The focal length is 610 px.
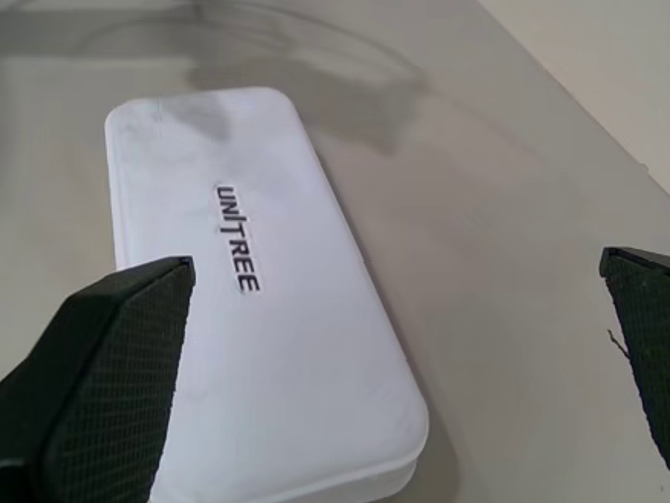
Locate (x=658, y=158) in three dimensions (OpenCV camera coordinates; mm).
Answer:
(182, -53, 334)

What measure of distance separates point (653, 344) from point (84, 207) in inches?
8.95

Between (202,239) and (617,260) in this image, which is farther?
(202,239)

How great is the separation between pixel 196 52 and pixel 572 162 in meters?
0.22

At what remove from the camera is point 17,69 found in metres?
0.32

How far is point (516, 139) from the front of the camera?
1.080 feet

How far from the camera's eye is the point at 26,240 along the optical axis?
237 mm

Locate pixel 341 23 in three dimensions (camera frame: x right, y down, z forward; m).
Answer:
(0.005, -0.151, 0.395)

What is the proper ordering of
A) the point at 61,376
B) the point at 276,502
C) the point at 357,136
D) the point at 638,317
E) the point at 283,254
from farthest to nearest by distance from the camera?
the point at 357,136 → the point at 283,254 → the point at 276,502 → the point at 638,317 → the point at 61,376

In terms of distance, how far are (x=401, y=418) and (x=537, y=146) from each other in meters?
0.21

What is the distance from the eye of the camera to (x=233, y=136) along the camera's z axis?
26.2 cm

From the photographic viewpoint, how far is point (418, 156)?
0.30 meters

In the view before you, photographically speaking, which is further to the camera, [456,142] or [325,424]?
[456,142]

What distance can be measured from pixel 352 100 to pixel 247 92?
0.231 ft

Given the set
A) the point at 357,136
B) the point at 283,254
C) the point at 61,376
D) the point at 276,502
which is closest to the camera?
the point at 61,376

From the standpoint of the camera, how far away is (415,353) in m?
0.22

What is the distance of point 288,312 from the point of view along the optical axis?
0.20 metres

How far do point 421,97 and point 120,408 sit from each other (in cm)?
30.6

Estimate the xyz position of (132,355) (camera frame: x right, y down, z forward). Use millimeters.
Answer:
(-25, 13, 75)

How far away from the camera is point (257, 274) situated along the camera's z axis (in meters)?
0.21

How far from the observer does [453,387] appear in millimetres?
209

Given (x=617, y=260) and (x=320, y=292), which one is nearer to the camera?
(x=617, y=260)

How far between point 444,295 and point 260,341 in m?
0.08
